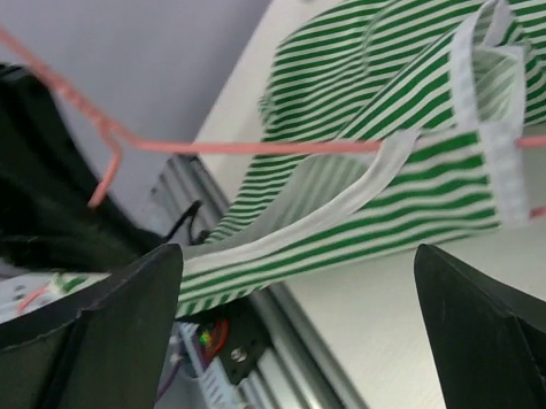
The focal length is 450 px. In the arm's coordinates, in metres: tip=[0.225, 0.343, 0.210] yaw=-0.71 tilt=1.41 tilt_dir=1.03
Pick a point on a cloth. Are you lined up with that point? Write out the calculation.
Cloth: at (437, 21)
Going straight down, the gripper lands at: (533, 330)
Offset right in the picture ≈ -0.012 m
Offset up in the picture ≈ 0.255 m
Picture right, in the arm's axes = (cos(yaw), sin(yaw)) = (cos(-0.71), sin(-0.71)) = (0.758, -0.652)
Picture up, in the arm's axes = (-sin(yaw), cos(yaw)) = (0.652, 0.758)
Move = offset right * picture right + offset up * picture up = -0.012 * (0.758, -0.652) + 0.255 * (0.652, 0.758) = (0.157, 0.201) m
Target = tip + move = (0.225, 0.343) + (0.157, 0.201) = (0.382, 0.544) m
Distance to move = sqrt(0.157^2 + 0.201^2) = 0.255 m
Lined up (within 0.02 m)? 0.255 >= 0.02, so no
